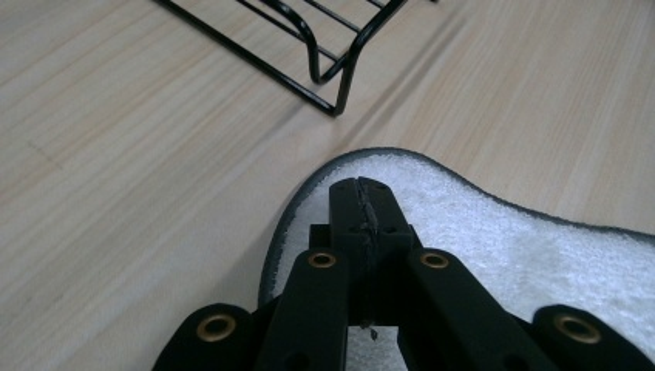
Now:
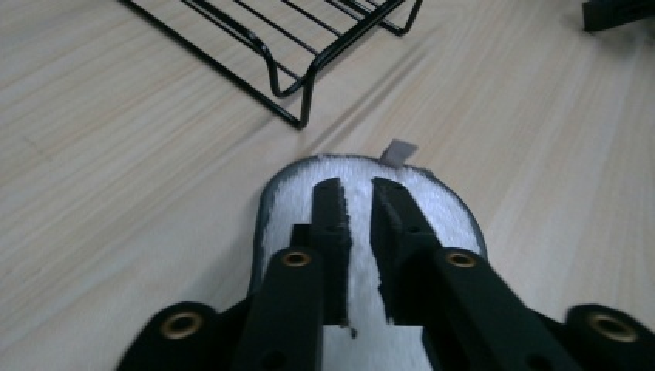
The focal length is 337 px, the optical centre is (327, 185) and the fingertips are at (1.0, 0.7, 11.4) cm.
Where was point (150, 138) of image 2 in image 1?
[169, 136]
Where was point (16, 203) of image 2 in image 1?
[28, 219]
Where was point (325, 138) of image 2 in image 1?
[362, 126]
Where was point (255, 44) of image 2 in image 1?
[291, 19]
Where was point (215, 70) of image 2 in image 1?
[233, 52]
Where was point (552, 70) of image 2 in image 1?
[608, 31]
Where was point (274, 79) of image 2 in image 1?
[314, 61]
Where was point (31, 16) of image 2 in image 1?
[22, 0]
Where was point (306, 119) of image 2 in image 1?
[343, 105]
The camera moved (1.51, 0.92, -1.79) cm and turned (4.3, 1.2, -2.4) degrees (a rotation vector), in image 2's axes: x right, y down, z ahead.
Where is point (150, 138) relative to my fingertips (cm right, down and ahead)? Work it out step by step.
In image 1: (169, 136)
Lens distortion: small
Without the rotation = (169, 136) rotated by (-4.3, -1.2, 2.4) degrees = (163, 155)
Parallax in y = 155 - 138 = 17 px
Pixels from centre = 155 - 185 = -30 px
Depth = (focal length · move down - pixels from centre · move ahead) / parallax = (337 · 0.92 - (-30) · (-1.79)) / 17 = (310.04 - 53.7) / 17 = 256.34 / 17 = 15.1 cm
Right of the camera = (x - centre x) · depth / focal length = (150 - 327) · 15.1 / 337 = -7.9 cm
Down from the camera = (y - centre y) · depth / focal length = (138 - 185) · 15.1 / 337 = -2.1 cm
Offset = (right, down, depth) - fingertips = (-7.9, -2.1, 15.1) - (1.0, 0.7, 11.4) = (-8.9, -2.8, 3.7) cm
Between the fingers? no
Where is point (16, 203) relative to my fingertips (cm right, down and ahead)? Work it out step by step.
In image 1: (28, 219)
Lens distortion: small
Without the rotation = (28, 219) rotated by (-4.3, -1.2, 2.4) degrees = (11, 233)
Parallax in y = 233 - 203 = 30 px
Pixels from centre = 233 - 185 = 48 px
Depth = (focal length · move down - pixels from centre · move ahead) / parallax = (337 · 0.92 - 48 · (-1.79)) / 30 = (310.04 - (-85.92)) / 30 = 395.96 / 30 = 13.2 cm
Right of the camera ≈ -12.4 cm
Down from the camera ≈ 0.7 cm
Offset = (right, down, depth) - fingertips = (-12.4, 0.7, 13.2) - (1.0, 0.7, 11.4) = (-13.4, 0.0, 1.8) cm
Between the fingers? no
